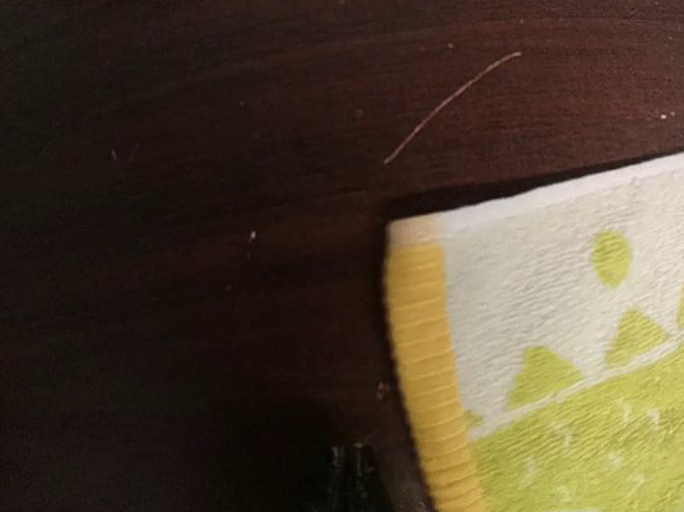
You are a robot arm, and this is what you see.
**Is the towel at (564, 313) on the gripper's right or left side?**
Right

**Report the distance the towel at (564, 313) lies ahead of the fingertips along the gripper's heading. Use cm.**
2.4 cm

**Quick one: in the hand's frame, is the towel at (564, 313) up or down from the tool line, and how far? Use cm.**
Up: 2.7 cm

